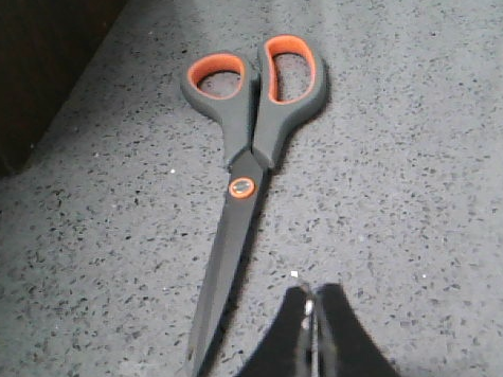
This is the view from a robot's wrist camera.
Question: State whether the scissors at (256, 119) appears left or right of the gripper.
Answer: left

Question: The scissors at (256, 119) relative to the end effector axis, up/down, as seen from the wrist camera? Report lengths in cm.
Answer: up 1.0

Question: Is the scissors at (256, 119) still farther away than 38 cm along the line the tool tip is pointing?
Answer: No

